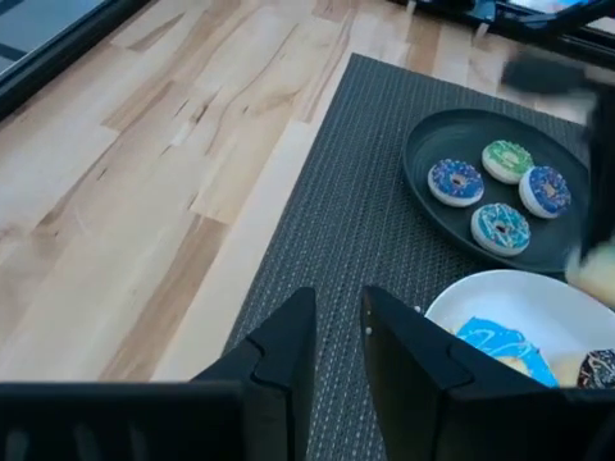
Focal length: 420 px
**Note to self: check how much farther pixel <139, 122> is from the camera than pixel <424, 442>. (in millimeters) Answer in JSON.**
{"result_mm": 317}

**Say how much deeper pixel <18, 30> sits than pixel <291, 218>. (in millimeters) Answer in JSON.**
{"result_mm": 1471}

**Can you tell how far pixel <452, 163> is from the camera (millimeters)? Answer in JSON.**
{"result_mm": 383}

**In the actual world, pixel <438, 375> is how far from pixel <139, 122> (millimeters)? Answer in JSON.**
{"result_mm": 385}

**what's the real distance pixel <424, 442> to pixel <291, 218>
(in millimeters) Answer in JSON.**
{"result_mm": 284}

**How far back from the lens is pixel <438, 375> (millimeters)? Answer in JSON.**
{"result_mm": 62}

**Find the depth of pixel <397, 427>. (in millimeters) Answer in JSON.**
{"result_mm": 77}

